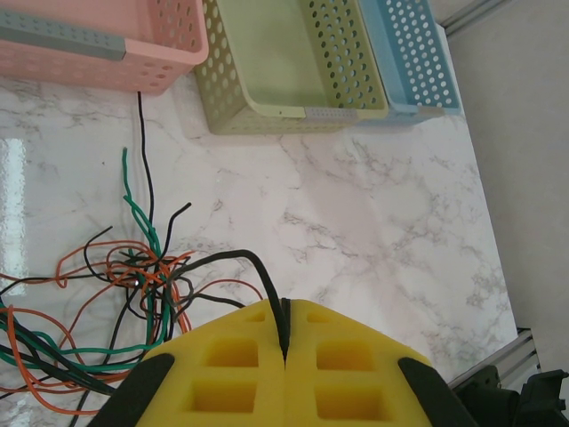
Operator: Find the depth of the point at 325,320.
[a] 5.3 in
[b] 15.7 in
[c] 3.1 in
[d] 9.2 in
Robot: c
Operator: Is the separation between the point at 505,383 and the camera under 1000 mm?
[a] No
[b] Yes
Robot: b
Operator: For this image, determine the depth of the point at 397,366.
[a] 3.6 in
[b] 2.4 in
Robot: b
